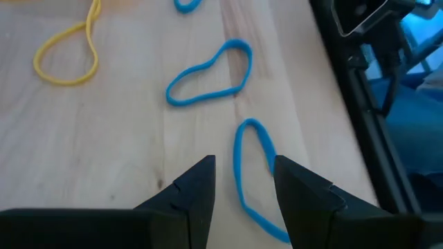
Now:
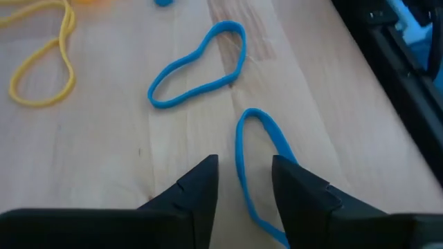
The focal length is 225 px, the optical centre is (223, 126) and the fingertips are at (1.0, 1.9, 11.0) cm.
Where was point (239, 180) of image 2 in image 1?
[235, 180]
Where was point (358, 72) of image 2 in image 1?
[333, 102]
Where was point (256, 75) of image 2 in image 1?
[256, 90]
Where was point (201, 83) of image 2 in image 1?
[212, 90]
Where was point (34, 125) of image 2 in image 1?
[57, 102]
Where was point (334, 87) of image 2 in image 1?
[314, 111]
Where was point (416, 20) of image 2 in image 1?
[380, 69]
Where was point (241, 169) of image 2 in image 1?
[237, 169]
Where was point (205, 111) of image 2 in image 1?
[211, 114]
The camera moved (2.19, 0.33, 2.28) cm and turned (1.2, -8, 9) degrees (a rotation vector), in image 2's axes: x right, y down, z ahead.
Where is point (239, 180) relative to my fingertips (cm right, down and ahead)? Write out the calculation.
In image 1: (235, 180)
Lens distortion: small
Without the rotation = (235, 180) rotated by (-1.2, 8, -9) degrees = (276, 181)
Shift in x = 276 - 239 = 37 px
Pixels from centre = 276 - 223 = 53 px
Depth = (focal length * move right - pixels from centre * move ahead) / shift = (225 * 2.19 - 53 * 2.28) / 37 = (492.75 - 120.84) / 37 = 371.91 / 37 = 10.1 cm
Right of the camera = (x - centre x) * depth / focal length = (239 - 223) * 10.1 / 225 = 0.7 cm
Down from the camera = (y - centre y) * depth / focal length = (180 - 126) * 10.1 / 225 = 2.4 cm
From the fingertips = (right, down, depth) - fingertips = (0.7, 2.4, 10.1) - (1.0, 1.9, 11.0) = (-0.3, 0.5, -0.9) cm
Would closing now pinch that exact spot? yes
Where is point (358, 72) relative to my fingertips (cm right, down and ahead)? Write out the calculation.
In image 1: (333, 102)
Lens distortion: small
Without the rotation = (333, 102) rotated by (-1.2, 8, -9) degrees = (369, 84)
Shift in y = 84 - 72 = 12 px
Pixels from centre = 84 - 126 = -42 px
Depth = (focal length * move down - pixels from centre * move ahead) / shift = (225 * 0.33 - (-42) * 2.28) / 12 = (74.25 - (-95.76)) / 12 = 170.01 / 12 = 14.2 cm
Right of the camera = (x - centre x) * depth / focal length = (358 - 223) * 14.2 / 225 = 8.5 cm
Down from the camera = (y - centre y) * depth / focal length = (72 - 126) * 14.2 / 225 = -3.4 cm
From the fingertips = (right, down, depth) - fingertips = (8.5, -3.4, 14.2) - (1.0, 1.9, 11.0) = (7.5, -5.3, 3.2) cm
Would closing now pinch that exact spot? no
